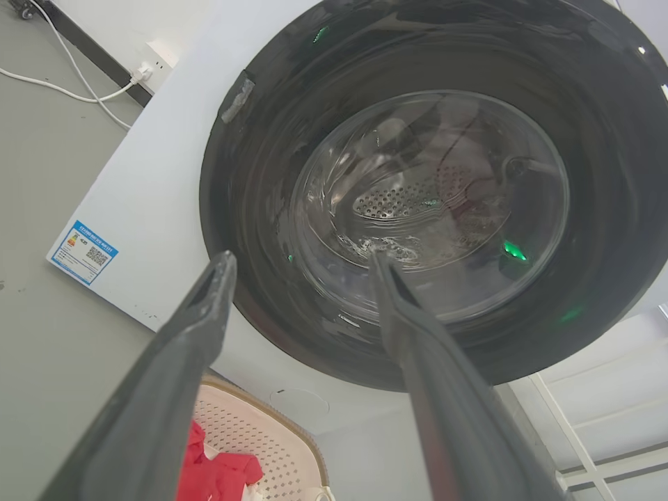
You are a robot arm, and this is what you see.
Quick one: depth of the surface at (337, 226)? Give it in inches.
about 18.9in
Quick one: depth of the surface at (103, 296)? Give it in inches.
about 21.6in
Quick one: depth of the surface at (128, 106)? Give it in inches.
about 36.8in
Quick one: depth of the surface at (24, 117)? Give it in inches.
about 25.6in
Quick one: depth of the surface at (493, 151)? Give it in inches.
about 14.9in
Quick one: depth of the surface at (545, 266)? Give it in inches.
about 16.1in
